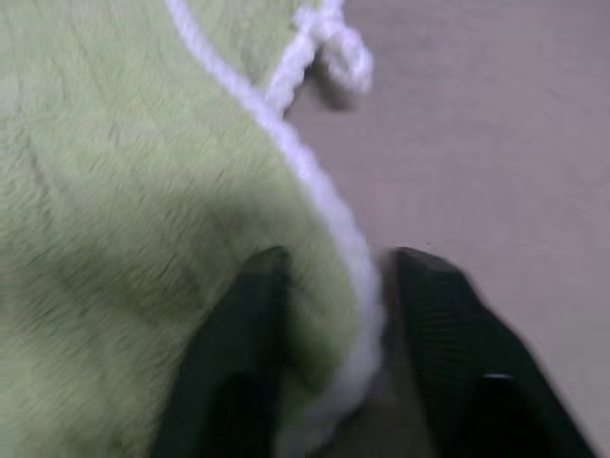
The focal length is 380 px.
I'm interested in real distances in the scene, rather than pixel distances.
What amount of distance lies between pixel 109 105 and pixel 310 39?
6.9 centimetres

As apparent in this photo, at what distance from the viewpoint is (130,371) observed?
0.079 metres

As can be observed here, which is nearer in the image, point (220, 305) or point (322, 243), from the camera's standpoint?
point (220, 305)

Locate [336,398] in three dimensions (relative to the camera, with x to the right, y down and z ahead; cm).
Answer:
(0.7, 3.7, 8.2)

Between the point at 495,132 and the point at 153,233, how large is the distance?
111mm

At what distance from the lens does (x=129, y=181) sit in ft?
0.309

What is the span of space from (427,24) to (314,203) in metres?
0.098

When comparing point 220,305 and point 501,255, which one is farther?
point 501,255

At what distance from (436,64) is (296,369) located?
118 mm

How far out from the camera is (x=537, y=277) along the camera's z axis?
104 millimetres

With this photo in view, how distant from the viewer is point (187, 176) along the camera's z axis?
0.321ft

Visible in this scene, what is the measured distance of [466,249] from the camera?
0.106 metres

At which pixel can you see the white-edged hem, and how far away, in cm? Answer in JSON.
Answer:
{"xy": [328, 215], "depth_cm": 10.6}

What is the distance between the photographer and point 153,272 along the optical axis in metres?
0.088

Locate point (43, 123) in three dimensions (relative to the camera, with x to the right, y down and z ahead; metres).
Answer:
(-0.070, -0.029, 0.100)

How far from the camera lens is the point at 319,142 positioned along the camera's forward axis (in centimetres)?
10.9

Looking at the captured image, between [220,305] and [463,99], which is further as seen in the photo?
[463,99]

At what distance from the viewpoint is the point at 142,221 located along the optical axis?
0.092m
